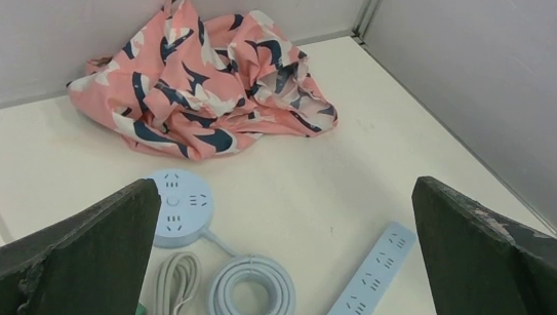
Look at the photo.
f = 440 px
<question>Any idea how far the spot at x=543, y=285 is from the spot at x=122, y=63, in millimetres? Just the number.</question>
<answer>662</answer>
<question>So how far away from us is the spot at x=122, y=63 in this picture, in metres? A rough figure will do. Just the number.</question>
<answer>0.65</answer>
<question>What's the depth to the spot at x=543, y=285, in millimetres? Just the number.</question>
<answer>73</answer>
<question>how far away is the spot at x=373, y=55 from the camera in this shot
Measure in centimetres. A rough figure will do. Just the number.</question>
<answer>106</answer>
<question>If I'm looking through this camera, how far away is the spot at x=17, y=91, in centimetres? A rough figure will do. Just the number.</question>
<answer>68</answer>
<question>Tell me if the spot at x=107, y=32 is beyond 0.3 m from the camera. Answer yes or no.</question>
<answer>yes</answer>
